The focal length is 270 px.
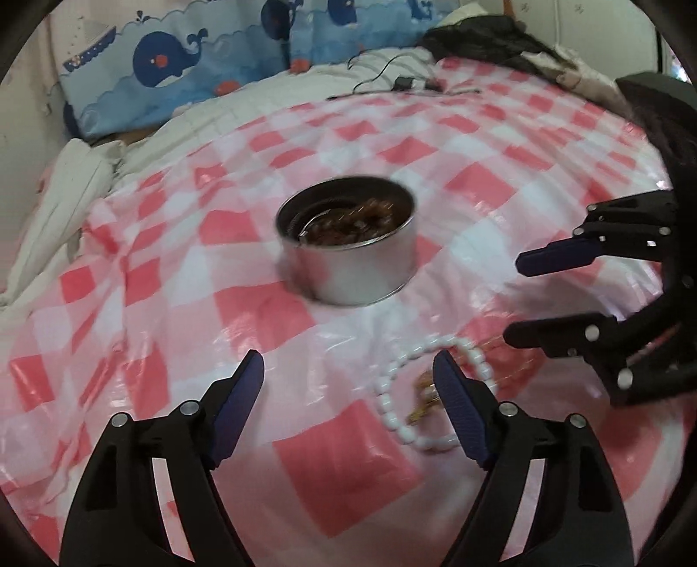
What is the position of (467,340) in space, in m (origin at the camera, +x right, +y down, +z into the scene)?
(0.072, 0.034, 0.147)

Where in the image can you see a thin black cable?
(379,75)

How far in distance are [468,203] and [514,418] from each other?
194 millimetres

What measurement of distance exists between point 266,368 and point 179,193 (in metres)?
0.34

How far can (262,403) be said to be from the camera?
5.01 inches

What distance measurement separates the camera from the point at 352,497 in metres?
0.09

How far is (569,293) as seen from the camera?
14.6 centimetres

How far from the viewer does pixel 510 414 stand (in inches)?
2.59

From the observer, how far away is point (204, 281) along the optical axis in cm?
17.6

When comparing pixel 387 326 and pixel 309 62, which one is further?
pixel 309 62

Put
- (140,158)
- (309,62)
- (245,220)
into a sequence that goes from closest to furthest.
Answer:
(245,220) → (140,158) → (309,62)

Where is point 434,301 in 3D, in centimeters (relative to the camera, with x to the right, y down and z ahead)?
(5.8, 1.1, 16.9)

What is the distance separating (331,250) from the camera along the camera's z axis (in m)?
0.15

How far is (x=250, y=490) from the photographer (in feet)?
0.31

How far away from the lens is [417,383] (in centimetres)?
13.7

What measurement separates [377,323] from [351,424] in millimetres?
66

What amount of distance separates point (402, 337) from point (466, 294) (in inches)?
2.10

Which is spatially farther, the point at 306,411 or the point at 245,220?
the point at 245,220

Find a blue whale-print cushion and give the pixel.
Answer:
(174, 65)
